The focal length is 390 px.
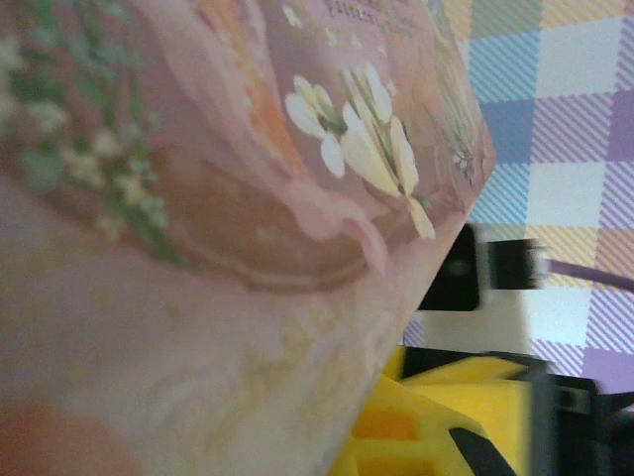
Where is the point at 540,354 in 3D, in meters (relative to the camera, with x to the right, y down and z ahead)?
(0.350, 0.176, 0.589)

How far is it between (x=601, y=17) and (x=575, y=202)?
0.234 m

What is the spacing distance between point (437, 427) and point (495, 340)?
0.433 ft

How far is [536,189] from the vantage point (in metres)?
0.553

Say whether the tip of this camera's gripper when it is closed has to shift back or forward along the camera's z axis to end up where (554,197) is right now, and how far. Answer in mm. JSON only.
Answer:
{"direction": "forward", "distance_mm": 452}

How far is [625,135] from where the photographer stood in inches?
19.52

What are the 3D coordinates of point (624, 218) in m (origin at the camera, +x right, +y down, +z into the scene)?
(0.417, -0.028, 0.512)

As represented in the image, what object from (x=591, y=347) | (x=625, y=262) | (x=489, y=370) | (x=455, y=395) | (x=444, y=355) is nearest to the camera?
(x=455, y=395)

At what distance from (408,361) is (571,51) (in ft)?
1.783

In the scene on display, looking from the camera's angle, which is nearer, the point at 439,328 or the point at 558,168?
the point at 439,328

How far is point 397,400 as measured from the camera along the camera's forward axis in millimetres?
70

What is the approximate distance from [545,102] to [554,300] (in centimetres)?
28.3

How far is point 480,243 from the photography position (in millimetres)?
179

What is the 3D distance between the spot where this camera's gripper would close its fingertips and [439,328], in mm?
117

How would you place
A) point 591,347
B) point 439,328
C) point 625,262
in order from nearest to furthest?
point 439,328 < point 625,262 < point 591,347

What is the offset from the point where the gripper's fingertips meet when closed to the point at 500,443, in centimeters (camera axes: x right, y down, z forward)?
(4.8, 1.8, 0.7)

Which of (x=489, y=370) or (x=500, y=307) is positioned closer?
(x=489, y=370)

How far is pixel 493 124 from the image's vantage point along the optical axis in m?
0.563

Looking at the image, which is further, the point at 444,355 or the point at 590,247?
the point at 590,247

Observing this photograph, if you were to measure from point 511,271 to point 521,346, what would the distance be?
0.113 feet

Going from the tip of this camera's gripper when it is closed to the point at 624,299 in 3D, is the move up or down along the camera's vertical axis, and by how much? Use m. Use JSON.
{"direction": "down", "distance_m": 0.048}

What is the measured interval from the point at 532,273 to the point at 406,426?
0.446 feet

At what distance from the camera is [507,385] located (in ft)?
0.341

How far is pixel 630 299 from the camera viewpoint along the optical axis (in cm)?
52.5

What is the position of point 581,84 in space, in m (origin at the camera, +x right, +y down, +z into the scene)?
(0.356, -0.203, 0.506)

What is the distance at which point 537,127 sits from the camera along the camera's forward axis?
0.538 metres

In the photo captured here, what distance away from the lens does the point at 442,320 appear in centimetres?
19.0
